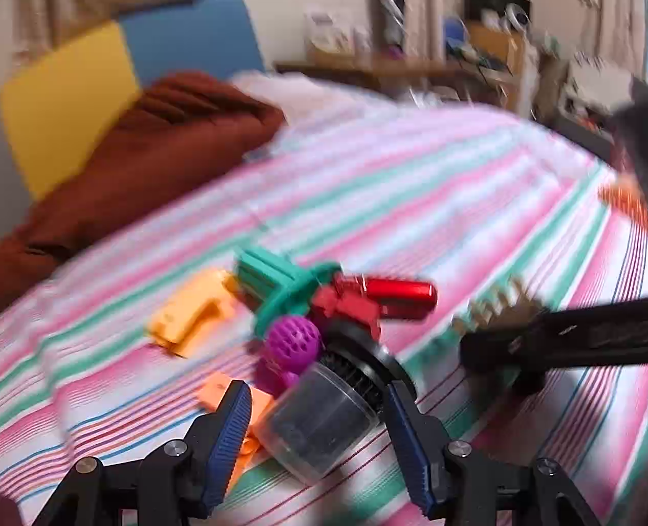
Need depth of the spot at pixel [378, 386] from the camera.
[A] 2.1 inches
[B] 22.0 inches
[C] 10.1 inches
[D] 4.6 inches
D

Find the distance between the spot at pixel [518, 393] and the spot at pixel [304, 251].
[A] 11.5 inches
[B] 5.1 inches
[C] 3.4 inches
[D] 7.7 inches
D

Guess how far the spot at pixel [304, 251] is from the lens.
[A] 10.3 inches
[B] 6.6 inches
A

